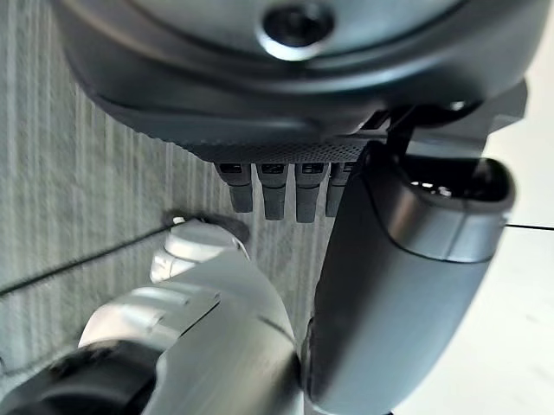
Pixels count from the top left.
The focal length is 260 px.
how far is it pixel (x=320, y=388) to pixel (x=54, y=175)
(Unit: inches) No need to be exact. Spell it out. -> twenty-six inches
quick check: pixel (x=54, y=175) or pixel (x=280, y=133) closer to cam? -> pixel (x=280, y=133)
quick q: pixel (x=383, y=50) under 3 inches from the cam? Yes or no? -> yes
Depth reading at pixel (x=320, y=388) in inches? No need to be exact. Spell it out. -> three inches
Tell me which of pixel (x=275, y=139) and pixel (x=204, y=176) is more distant from the lens. -> pixel (x=204, y=176)
What's the straight distance from pixel (x=280, y=133) over to pixel (x=423, y=362) in inches? No need to be exact. Spell it out. -> three inches
depth from camera for pixel (x=423, y=362)
(Unit: inches) No need to be exact. Spell it out. -> three inches
